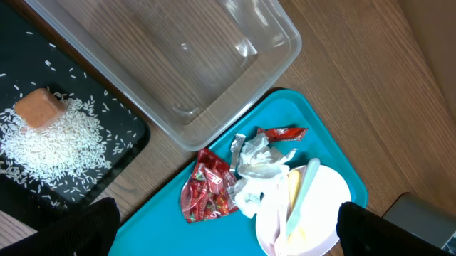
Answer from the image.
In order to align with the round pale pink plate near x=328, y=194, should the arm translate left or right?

To center on the round pale pink plate near x=328, y=194, the arm must translate right.

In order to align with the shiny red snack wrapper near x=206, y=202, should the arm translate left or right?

To center on the shiny red snack wrapper near x=206, y=202, the arm must translate left.

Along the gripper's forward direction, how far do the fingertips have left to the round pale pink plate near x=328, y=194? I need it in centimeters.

Only counting the approach direction, the round pale pink plate near x=328, y=194 is forward of the fingertip plane by 25.3 centimeters.

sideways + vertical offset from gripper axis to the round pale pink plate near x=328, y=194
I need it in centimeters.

Aligning the claw with the round pale pink plate near x=328, y=194 in the gripper frame takes 18.2 centimeters to the right and 21.9 centimeters down.

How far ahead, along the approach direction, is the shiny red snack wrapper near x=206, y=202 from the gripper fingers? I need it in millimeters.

The forward offset of the shiny red snack wrapper near x=206, y=202 from the gripper's fingertips along the tool axis is 190 millimeters.

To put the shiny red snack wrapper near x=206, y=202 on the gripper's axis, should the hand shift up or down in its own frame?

For pointing at the shiny red snack wrapper near x=206, y=202, the required vertical shift in the gripper's frame is down.

